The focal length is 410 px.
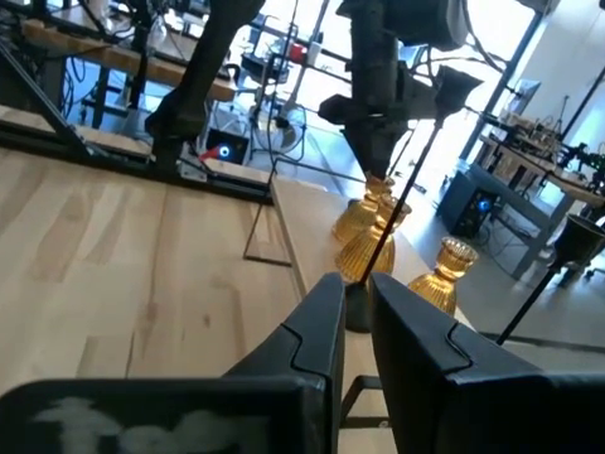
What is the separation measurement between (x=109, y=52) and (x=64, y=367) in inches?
58.38

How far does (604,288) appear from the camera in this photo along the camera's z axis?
3655 mm

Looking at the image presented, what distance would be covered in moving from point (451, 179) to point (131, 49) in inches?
121.96

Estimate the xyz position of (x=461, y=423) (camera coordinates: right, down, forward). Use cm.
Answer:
(2.2, 2.7, 5.5)

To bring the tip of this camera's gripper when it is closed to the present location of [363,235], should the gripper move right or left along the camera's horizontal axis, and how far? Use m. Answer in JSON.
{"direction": "right", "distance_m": 0.054}

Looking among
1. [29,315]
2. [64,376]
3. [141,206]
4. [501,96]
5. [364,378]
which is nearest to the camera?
[364,378]

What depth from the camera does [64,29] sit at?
61.48 inches

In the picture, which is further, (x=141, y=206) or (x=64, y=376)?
(x=141, y=206)

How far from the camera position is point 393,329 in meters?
0.08

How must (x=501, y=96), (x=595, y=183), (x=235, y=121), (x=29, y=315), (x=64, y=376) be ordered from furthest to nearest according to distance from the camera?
(x=501, y=96), (x=595, y=183), (x=235, y=121), (x=29, y=315), (x=64, y=376)

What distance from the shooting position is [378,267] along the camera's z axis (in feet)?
1.46

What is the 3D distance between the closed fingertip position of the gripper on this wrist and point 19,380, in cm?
41.0

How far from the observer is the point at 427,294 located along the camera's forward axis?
401 millimetres

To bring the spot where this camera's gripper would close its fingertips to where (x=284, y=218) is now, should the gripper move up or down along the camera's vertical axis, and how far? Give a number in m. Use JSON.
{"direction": "up", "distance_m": 0.028}

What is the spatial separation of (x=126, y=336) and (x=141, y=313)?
0.136ft

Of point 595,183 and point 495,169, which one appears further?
point 495,169

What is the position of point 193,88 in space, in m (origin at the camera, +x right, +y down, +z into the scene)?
(-0.186, -0.238, 0.715)

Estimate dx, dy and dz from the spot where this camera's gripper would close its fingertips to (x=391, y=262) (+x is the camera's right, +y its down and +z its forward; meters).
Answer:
(0.083, 0.022, 0.346)

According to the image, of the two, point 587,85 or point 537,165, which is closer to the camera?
point 537,165

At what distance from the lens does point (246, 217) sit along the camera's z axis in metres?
0.81

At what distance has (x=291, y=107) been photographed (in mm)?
3771

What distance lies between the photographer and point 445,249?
0.39 metres

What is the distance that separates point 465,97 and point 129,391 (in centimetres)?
31.7

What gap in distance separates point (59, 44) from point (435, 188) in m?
3.66

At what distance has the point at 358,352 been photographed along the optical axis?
35.2 centimetres

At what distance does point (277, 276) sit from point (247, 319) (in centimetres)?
12.4

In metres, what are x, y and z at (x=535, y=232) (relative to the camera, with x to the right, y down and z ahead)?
(2.018, 0.049, 3.429)
